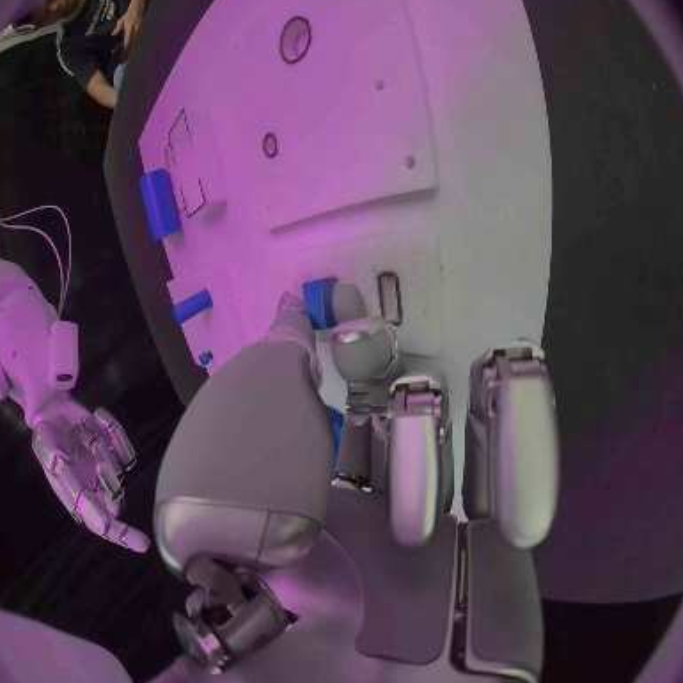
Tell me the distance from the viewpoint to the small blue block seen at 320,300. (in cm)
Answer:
Roughly 13.1 cm
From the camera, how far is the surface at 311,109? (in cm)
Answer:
Roughly 10.3 cm
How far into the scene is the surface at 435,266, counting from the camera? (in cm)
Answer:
Roughly 10.7 cm
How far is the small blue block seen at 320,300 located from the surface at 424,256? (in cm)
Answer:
Roughly 5.9 cm
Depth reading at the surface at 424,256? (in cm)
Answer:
Roughly 10.7 cm
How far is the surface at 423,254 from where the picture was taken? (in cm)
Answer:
Roughly 10.7 cm
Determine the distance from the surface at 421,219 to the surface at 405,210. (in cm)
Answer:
Roughly 0.9 cm
